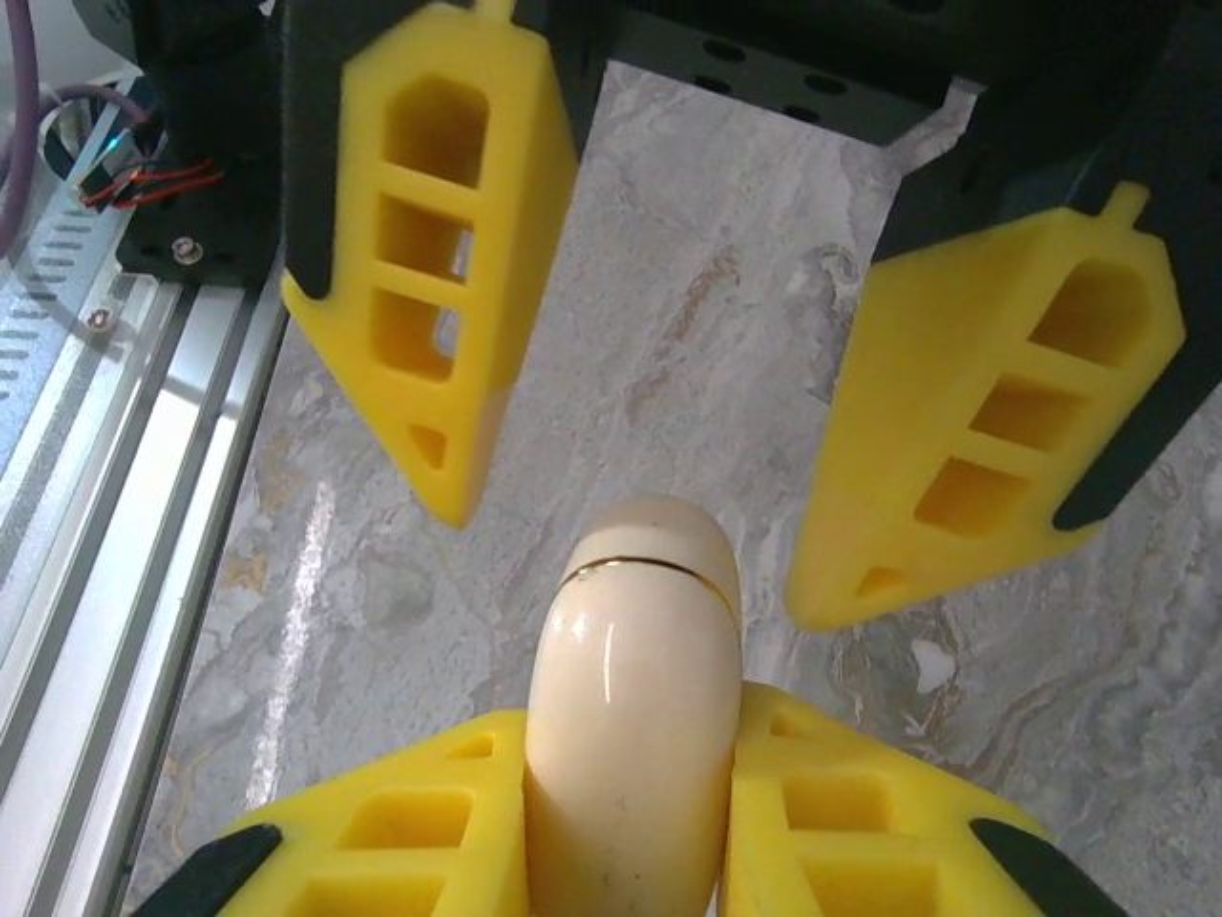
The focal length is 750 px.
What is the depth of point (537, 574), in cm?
30.9
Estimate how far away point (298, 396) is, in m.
0.339
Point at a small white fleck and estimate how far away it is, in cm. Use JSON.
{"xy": [936, 663], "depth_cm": 30.4}
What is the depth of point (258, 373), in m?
0.344
